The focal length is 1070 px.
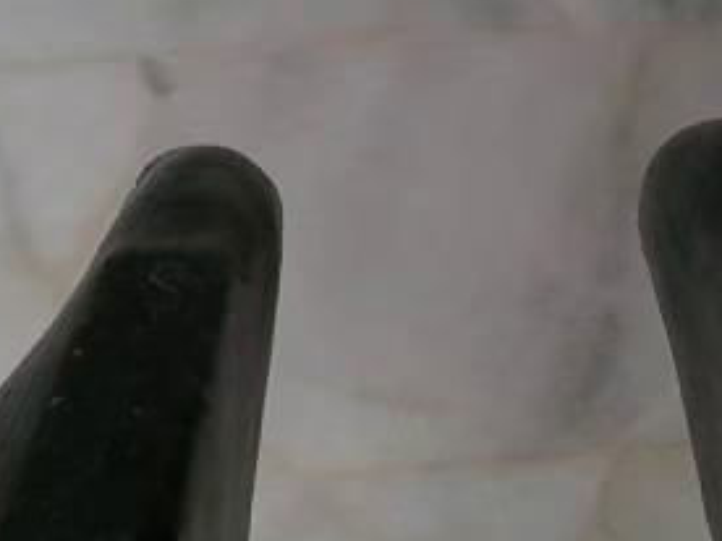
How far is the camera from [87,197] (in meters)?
0.715

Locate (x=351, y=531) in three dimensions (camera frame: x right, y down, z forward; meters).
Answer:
(-0.005, 0.156, 0.666)

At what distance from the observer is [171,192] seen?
0.286ft

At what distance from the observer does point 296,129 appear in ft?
2.403

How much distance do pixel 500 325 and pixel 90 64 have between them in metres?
0.339

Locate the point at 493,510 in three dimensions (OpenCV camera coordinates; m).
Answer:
(0.081, 0.145, 0.670)

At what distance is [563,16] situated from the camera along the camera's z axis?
2.481 feet

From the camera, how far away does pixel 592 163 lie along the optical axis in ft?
2.396

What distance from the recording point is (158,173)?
97mm

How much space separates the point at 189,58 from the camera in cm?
74.9

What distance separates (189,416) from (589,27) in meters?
0.738

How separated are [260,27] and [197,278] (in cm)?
70.8

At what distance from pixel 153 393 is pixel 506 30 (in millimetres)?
722

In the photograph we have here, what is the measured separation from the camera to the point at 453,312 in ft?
2.289

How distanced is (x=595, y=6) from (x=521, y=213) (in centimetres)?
17.1

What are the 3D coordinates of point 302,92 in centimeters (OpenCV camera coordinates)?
(-4.1, -12.5, 74.1)

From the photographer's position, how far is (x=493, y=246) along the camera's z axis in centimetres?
71.0
